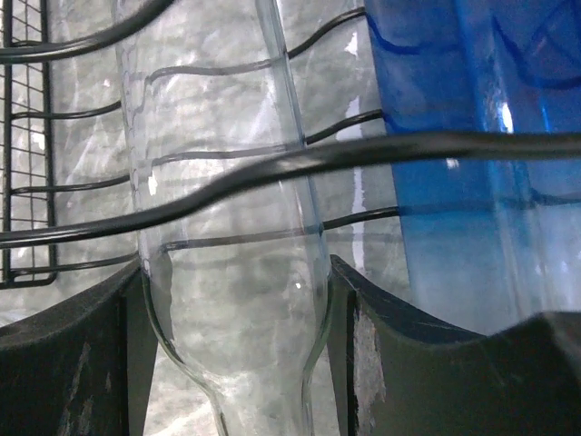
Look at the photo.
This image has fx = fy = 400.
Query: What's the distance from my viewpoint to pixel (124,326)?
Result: 10.1 cm
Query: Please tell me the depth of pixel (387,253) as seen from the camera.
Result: 15.9 cm
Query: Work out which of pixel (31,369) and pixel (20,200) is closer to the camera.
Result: pixel (31,369)
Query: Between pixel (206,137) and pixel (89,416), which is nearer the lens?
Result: pixel (89,416)
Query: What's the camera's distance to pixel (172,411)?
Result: 17.9 cm
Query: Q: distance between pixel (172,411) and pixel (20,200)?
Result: 14.8 cm
